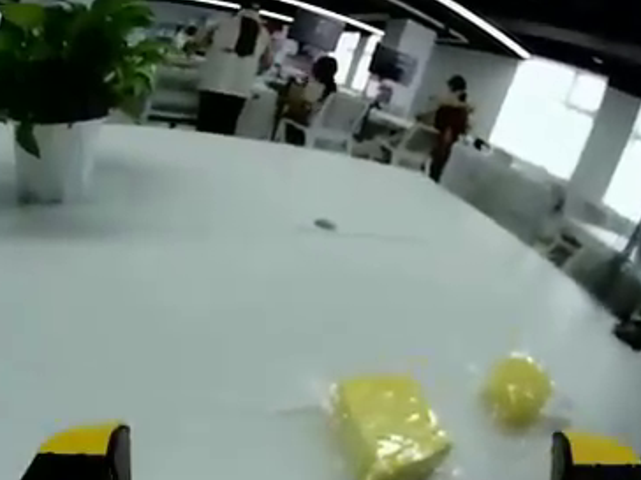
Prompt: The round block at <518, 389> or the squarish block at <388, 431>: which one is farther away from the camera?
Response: the round block

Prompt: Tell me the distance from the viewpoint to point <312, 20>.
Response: 115 inches

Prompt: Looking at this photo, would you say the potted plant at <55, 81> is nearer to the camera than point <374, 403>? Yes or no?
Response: no

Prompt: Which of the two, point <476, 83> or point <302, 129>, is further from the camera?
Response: point <476, 83>

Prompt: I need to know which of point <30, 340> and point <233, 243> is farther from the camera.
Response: point <233, 243>

